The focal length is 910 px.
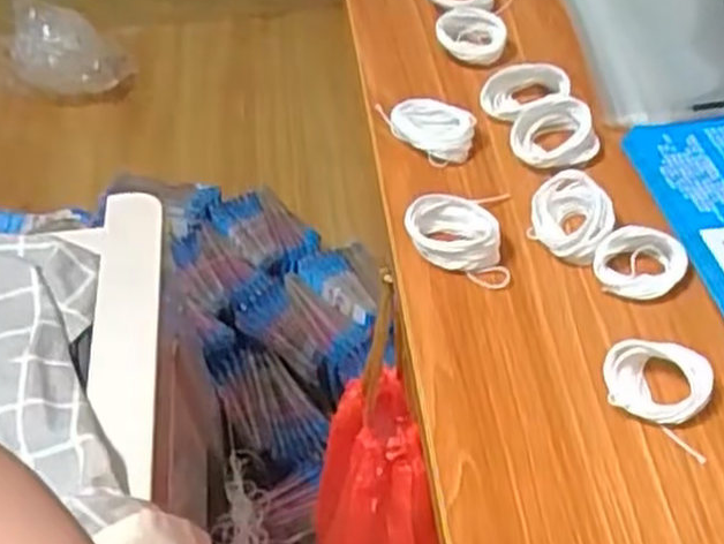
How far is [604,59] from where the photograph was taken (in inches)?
17.48

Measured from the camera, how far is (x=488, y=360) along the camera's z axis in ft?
0.999

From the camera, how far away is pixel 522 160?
0.367 meters

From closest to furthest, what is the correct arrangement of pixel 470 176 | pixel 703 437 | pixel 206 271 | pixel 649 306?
1. pixel 703 437
2. pixel 649 306
3. pixel 470 176
4. pixel 206 271

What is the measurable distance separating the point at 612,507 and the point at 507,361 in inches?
2.45

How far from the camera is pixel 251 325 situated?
47.13 inches

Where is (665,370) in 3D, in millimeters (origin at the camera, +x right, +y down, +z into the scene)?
(102, 33, 295)

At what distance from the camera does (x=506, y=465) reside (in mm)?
277

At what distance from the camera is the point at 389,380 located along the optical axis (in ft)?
2.008

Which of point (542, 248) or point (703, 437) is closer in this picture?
point (703, 437)

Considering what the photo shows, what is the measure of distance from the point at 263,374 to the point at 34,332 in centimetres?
41.3

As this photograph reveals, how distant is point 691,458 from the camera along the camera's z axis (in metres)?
0.273

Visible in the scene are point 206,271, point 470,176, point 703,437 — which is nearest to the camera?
point 703,437

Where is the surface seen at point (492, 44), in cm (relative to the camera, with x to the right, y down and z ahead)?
(6.1, -10.5, 42.0)

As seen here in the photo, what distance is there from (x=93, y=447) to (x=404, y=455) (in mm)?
245

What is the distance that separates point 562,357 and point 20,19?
5.044 ft

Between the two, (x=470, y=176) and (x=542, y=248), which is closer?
(x=542, y=248)

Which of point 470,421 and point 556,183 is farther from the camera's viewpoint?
point 556,183

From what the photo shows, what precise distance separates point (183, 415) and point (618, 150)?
813mm

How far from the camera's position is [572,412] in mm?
285

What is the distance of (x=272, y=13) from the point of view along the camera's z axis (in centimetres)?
194.9

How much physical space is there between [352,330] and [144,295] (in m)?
0.303

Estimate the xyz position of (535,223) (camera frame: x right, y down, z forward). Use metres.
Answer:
(0.066, -0.018, 0.338)
